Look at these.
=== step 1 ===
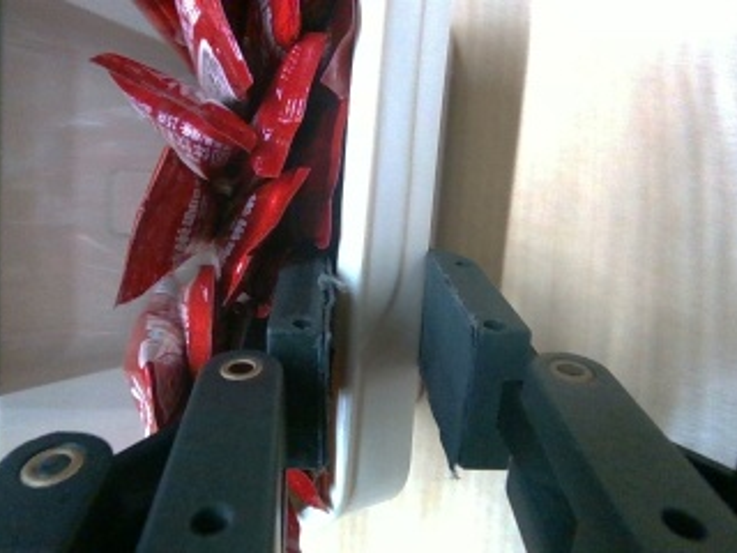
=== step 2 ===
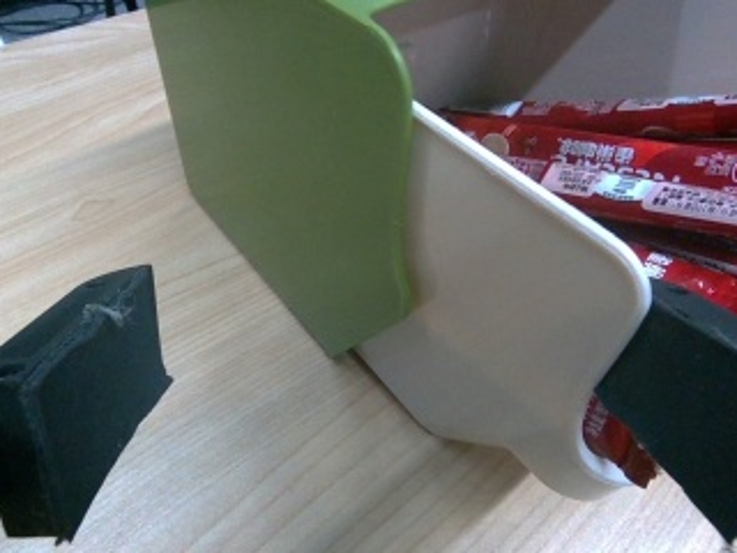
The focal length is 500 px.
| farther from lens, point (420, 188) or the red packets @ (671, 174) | red packets @ (671, 174) |
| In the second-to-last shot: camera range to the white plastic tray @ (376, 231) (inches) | 3.8 |
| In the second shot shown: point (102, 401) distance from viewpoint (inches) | 2.7 |
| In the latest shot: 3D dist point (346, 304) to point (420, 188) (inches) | 2.4 |
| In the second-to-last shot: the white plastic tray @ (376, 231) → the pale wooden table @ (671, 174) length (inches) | 2.4 |
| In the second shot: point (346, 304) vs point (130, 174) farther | point (130, 174) |
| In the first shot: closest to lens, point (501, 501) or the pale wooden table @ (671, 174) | pale wooden table @ (671, 174) |
